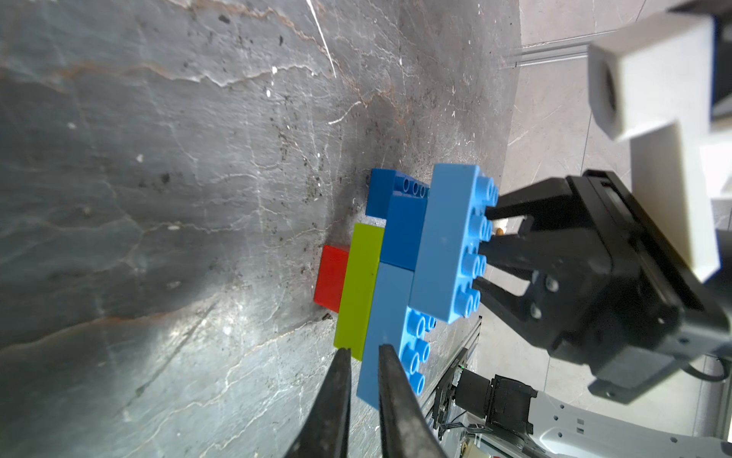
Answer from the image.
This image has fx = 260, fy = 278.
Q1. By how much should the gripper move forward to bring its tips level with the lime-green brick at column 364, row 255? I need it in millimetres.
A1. 43 millimetres

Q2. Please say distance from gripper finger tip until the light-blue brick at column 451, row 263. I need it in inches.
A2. 2.0 inches

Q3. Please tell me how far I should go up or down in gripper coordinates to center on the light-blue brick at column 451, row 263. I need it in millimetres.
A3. up 24 millimetres

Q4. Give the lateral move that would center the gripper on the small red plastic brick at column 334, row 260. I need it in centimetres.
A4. left 1.7 centimetres

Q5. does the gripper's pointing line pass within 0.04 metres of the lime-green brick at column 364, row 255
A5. yes

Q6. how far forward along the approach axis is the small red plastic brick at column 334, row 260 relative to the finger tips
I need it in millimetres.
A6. 56 millimetres

